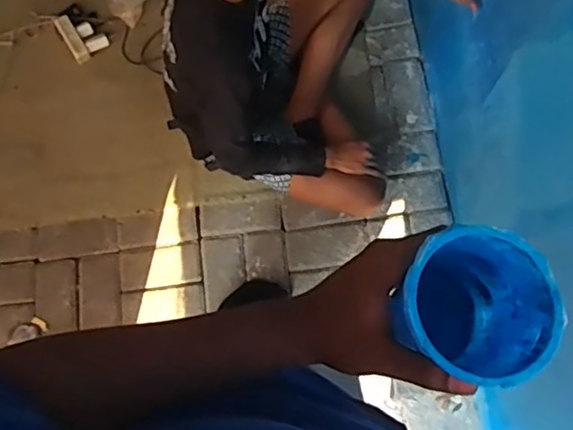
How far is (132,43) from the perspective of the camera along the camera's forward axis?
1.747 meters

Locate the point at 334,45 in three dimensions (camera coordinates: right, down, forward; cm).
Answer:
(12.6, -44.8, 157.8)

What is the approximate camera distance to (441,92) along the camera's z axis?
1.607 m

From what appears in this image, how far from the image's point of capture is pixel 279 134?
1530 millimetres

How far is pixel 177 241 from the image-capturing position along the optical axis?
5.242 ft

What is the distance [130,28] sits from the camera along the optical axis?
1.733 m

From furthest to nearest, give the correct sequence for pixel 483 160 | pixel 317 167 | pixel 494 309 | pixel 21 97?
pixel 21 97
pixel 317 167
pixel 483 160
pixel 494 309

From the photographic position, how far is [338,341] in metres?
0.438

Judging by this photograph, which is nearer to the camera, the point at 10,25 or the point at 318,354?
the point at 318,354

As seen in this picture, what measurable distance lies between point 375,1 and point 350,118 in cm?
41.3

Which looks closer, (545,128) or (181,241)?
(545,128)

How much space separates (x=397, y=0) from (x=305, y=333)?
4.996 feet

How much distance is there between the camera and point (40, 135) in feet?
5.556

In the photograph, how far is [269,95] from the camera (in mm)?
1532

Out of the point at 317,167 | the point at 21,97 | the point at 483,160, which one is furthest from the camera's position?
the point at 21,97

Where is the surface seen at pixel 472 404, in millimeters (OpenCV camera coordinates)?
(469, 476, 1551)

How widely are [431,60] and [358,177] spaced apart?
42.0cm

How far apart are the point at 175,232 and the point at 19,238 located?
432 mm

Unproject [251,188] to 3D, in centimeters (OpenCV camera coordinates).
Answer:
(-9.6, -7.2, 162.9)

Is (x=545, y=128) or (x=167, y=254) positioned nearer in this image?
(x=545, y=128)

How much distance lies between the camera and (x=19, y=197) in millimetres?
1669

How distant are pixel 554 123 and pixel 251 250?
82.7 centimetres

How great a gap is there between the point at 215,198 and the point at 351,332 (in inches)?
47.77
